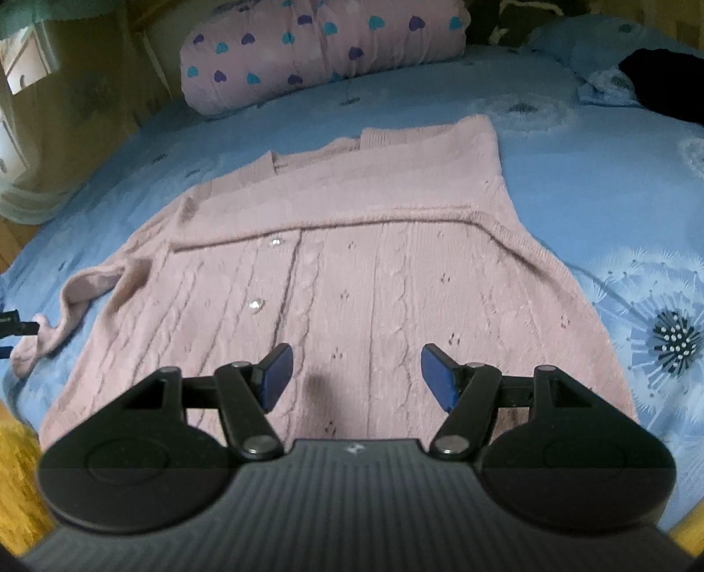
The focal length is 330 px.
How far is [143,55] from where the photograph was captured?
1121 millimetres

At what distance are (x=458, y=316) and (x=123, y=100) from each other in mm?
1677

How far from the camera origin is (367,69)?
76.8 cm

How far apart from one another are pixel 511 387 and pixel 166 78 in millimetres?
1938

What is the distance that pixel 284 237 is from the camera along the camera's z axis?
0.961ft

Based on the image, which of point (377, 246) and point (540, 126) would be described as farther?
point (540, 126)

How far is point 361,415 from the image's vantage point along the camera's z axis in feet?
0.513

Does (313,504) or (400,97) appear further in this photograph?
(400,97)

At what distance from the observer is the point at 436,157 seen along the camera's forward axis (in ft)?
1.073

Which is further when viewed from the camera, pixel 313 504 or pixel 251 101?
pixel 251 101

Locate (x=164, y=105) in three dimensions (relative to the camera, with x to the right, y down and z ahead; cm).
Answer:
(-101.3, -88.1, 134.4)

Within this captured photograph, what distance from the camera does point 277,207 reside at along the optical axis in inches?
13.11

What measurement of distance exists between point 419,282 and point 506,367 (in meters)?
0.084

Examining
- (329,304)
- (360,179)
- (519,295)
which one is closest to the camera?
(519,295)

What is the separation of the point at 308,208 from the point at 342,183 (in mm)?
49

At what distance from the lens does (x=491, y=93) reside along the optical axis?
472 millimetres

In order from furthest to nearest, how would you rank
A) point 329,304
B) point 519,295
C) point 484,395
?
point 329,304 → point 519,295 → point 484,395

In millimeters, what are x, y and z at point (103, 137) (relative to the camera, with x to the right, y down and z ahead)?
(-1096, -585, 1008)

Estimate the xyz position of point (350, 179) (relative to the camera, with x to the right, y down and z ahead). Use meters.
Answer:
(-0.006, -0.098, 0.334)

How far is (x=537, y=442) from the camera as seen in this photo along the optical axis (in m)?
0.050

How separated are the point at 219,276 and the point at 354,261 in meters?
0.131

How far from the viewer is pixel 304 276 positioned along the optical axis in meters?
0.250

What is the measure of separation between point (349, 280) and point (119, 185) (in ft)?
2.948
